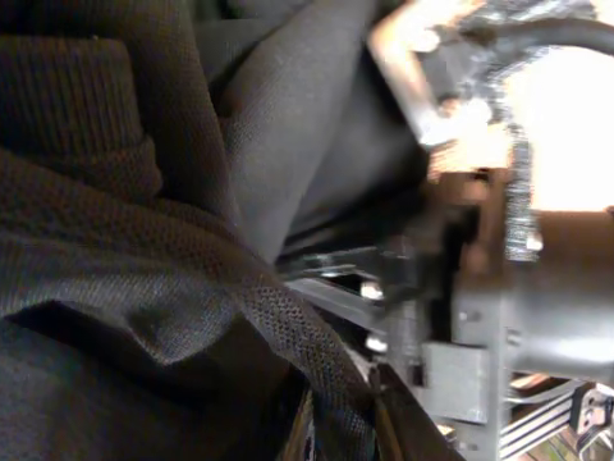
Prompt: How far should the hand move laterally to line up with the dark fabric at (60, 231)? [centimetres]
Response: 4.8 to the left

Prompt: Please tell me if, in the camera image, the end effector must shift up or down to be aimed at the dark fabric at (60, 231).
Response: up

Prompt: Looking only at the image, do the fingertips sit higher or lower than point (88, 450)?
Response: higher

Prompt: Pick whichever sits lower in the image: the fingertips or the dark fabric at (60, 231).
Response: the fingertips

